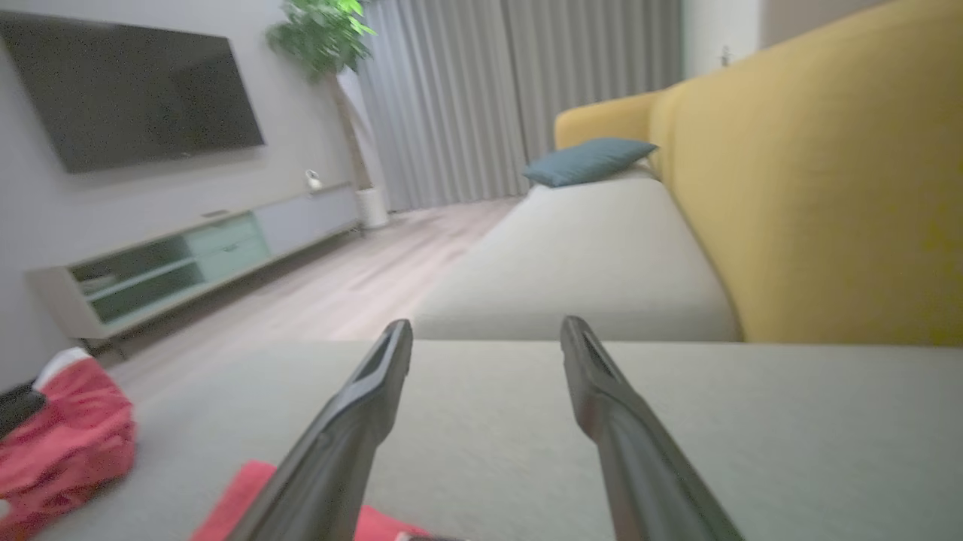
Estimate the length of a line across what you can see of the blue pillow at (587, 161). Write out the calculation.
Physical size ≈ 51.5 cm
Endpoints: (533, 180), (647, 142)
Size in pixels = √((647 − 533)² + (180 − 142)²) = 120 px
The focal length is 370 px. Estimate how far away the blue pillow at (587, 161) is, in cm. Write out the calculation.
Depth = focal length × physical size ÷ size in pixels = 370 × 51.5 ÷ 120 = 158.8 cm
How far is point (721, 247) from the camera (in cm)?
66.4
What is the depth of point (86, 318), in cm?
160.1
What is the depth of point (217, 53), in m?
2.39
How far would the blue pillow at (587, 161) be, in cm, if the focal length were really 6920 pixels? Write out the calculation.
Depth = focal length × physical size ÷ size in pixels = 6920 × 51.5 ÷ 120 = 2969.8 cm
